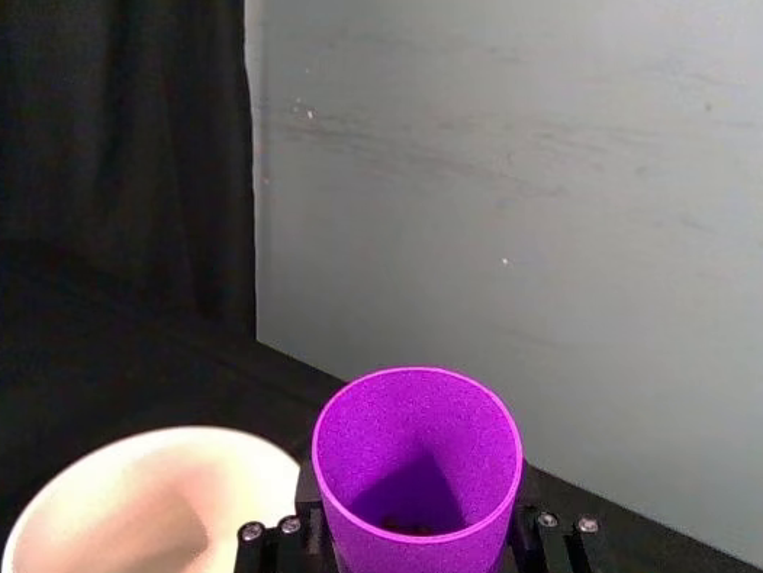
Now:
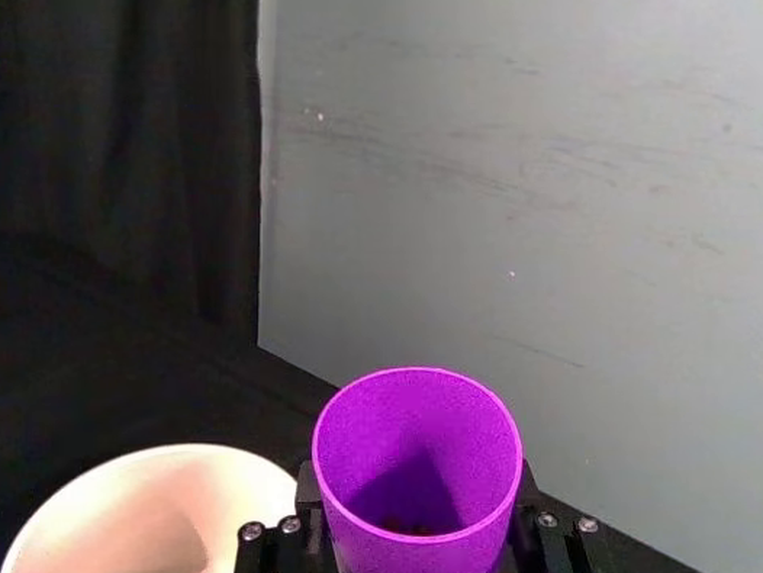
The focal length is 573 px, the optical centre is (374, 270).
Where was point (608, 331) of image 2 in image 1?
[602, 314]
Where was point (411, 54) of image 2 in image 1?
[397, 48]
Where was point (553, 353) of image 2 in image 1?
[548, 338]
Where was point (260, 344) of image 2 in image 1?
[258, 339]
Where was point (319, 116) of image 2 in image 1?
[309, 114]
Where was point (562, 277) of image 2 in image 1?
[554, 263]
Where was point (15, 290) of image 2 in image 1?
[12, 294]
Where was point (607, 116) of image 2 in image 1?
[592, 101]
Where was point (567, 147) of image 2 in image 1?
[554, 133]
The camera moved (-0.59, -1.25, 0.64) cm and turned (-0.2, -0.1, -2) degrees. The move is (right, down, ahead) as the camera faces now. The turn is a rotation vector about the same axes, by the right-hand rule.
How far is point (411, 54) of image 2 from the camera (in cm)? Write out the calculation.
Same point in image 1: (397, 48)
Lens distortion: small
Corrected for the turn = (397, 48) rotated by (0.2, 0.1, 2) degrees = (406, 47)
Parallax in y = 47 - 54 = -7 px, too small to triangulate
Depth: about 72.3 cm
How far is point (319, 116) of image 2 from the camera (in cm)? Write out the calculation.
Same point in image 1: (309, 114)
Lens distortion: small
Corrected for the turn = (309, 114) rotated by (0.2, 0.1, 2) degrees = (315, 110)
Parallax in y = 110 - 116 = -6 px, too small to triangulate
Depth: about 82.9 cm
